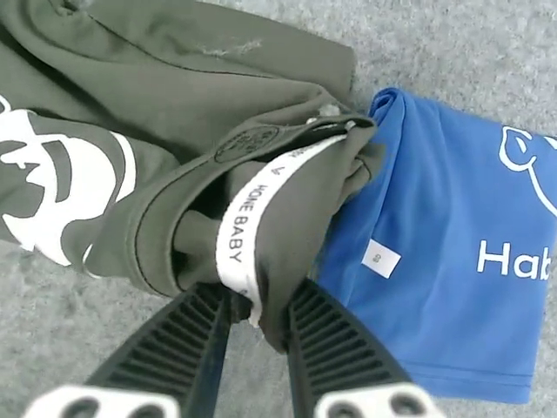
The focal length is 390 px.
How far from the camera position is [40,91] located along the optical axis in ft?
0.611

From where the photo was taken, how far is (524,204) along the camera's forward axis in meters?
0.228

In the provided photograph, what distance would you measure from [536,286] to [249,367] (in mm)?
173

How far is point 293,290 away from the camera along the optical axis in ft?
0.369

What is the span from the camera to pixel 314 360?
0.295ft

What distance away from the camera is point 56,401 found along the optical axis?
0.069m

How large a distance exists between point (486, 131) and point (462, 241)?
0.209 feet

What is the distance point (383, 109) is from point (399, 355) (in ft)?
0.436

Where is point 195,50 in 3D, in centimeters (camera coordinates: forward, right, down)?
(20.4, -4.1, -8.0)

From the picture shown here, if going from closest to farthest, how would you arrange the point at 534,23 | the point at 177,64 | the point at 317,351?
the point at 317,351 → the point at 177,64 → the point at 534,23

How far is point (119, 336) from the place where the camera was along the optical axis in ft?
0.685

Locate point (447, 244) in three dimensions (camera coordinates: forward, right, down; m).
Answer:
(0.216, 0.094, 0.021)

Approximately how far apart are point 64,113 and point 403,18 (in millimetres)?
191

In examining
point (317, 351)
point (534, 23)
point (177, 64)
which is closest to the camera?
point (317, 351)

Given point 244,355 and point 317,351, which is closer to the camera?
point 317,351

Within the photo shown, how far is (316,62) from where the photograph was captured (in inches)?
8.66

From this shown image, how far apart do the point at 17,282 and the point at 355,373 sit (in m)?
0.183

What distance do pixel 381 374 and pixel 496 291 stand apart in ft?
0.587

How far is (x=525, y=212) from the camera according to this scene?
22.8 cm

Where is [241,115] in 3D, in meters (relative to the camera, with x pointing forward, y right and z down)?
(0.197, -0.016, -0.045)

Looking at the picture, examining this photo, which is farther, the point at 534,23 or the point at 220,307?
the point at 534,23

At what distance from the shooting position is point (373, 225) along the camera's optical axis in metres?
0.201

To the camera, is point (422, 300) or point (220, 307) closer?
point (220, 307)
